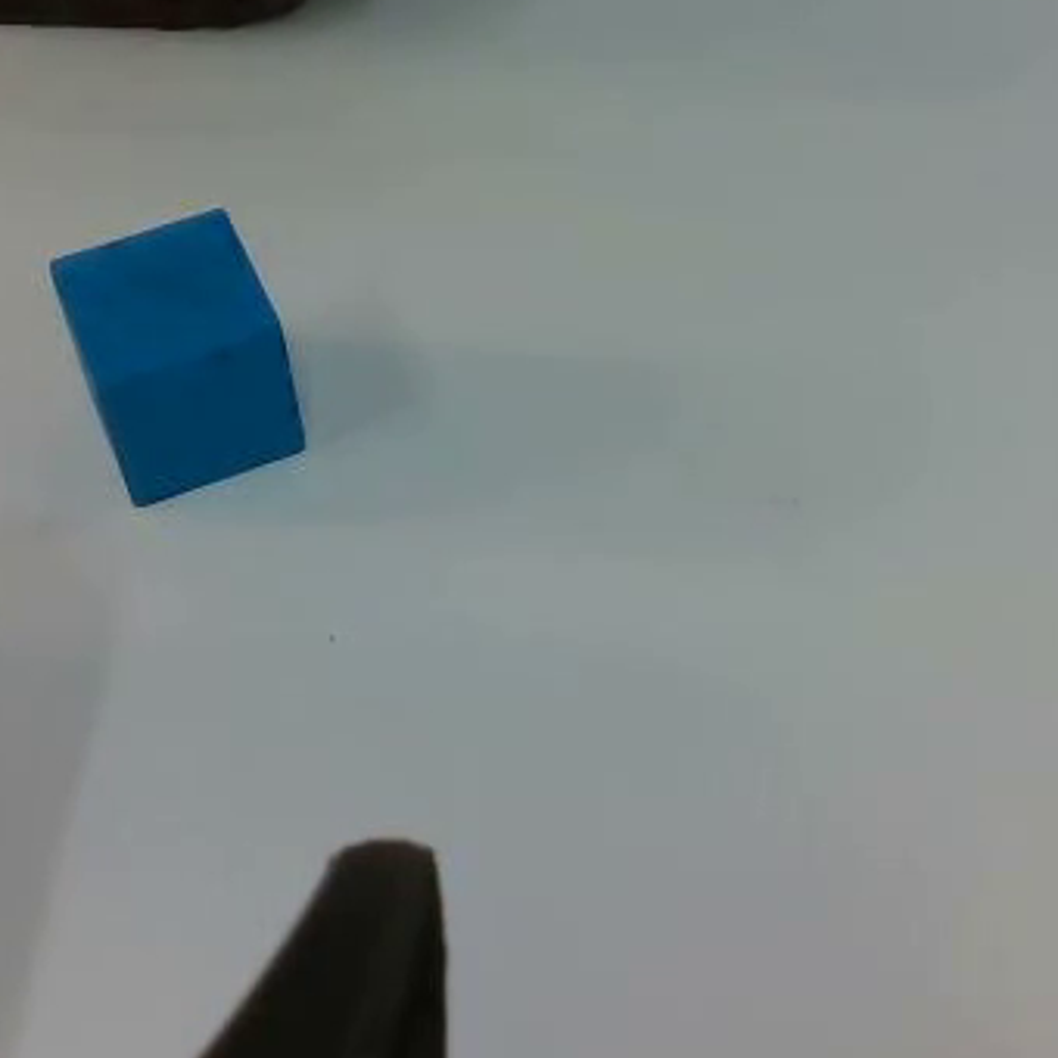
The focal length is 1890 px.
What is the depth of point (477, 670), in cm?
46.6
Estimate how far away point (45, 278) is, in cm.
56.4
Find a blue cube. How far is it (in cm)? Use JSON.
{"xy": [172, 318], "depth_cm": 48.1}
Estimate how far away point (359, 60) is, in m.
0.624
